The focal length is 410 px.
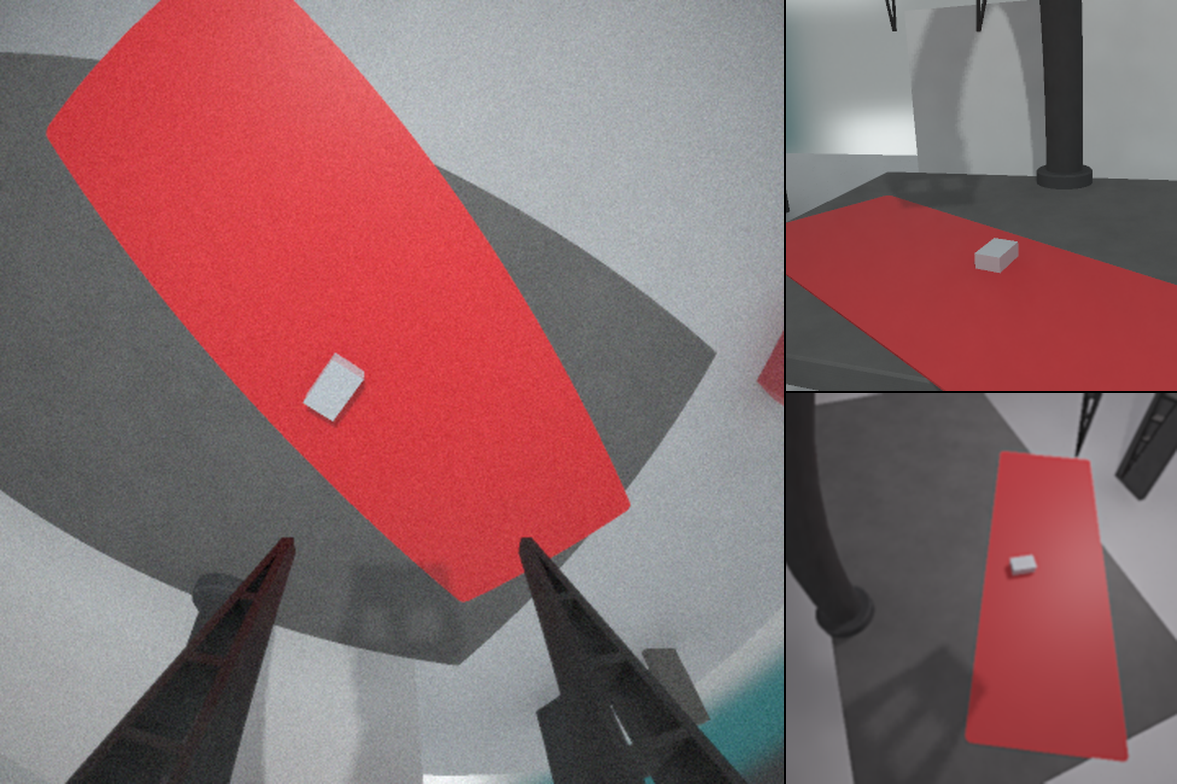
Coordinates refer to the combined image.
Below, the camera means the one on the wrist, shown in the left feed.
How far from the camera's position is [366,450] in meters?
0.352

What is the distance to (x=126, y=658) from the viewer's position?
430 millimetres

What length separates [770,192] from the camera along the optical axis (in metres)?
0.978

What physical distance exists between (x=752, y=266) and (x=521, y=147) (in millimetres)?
1035

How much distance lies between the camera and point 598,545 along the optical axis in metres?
1.630

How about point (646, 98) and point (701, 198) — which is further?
point (701, 198)

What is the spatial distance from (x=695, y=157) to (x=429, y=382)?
4.600ft

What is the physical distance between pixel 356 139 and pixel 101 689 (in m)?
0.704

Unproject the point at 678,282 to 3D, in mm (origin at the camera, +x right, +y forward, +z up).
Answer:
(978, 1148, 380)

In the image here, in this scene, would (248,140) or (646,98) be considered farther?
(646,98)

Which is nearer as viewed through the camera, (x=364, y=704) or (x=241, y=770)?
(x=241, y=770)

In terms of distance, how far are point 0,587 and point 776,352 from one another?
244.0 centimetres

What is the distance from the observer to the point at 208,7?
197mm

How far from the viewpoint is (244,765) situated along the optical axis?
1.231ft

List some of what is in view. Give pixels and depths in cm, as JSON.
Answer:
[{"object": "block", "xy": [333, 388], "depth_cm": 31.0}]

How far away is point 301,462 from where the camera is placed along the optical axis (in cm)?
35.9

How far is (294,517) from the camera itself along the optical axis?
385mm

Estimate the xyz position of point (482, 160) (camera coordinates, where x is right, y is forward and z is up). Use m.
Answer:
(0.249, 1.017, 0.647)
